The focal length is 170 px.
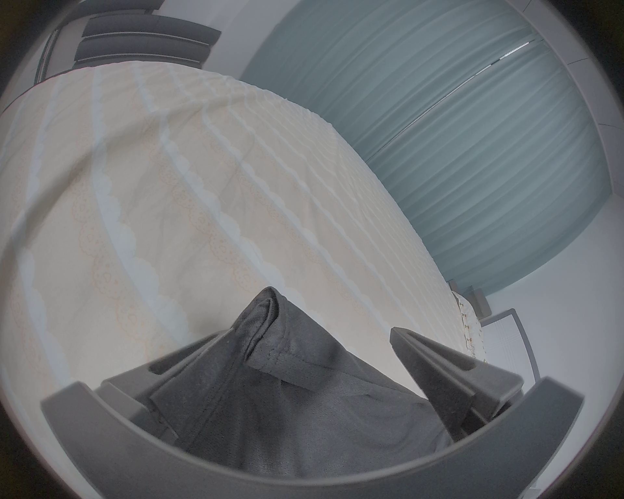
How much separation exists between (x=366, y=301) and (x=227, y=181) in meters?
0.221

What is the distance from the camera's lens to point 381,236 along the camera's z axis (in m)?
0.388

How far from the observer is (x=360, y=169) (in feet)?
2.187

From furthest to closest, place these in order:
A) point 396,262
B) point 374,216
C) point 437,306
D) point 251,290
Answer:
point 437,306 → point 374,216 → point 396,262 → point 251,290

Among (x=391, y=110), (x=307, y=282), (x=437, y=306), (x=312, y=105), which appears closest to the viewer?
(x=307, y=282)

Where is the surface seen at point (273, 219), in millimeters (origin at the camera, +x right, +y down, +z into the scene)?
(-40, -31, 176)

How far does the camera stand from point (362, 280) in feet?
0.769

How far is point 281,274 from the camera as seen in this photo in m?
0.148

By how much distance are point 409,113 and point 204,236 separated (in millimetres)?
1477

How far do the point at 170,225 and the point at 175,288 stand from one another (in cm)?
4.7

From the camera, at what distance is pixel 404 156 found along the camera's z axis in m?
1.074

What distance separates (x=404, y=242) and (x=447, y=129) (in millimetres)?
1099

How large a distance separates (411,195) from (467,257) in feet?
2.592

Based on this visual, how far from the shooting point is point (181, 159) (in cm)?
12.7

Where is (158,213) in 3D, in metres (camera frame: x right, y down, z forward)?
(-0.113, -0.026, 0.096)

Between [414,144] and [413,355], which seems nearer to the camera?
[413,355]

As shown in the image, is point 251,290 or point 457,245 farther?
point 457,245

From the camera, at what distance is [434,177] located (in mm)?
1048

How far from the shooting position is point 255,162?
204 mm

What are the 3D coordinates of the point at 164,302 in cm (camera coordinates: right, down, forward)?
(-8.7, 3.2, 7.8)

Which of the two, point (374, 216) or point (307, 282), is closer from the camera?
point (307, 282)

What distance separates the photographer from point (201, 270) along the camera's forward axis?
0.338ft

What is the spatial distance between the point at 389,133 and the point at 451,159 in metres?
0.499
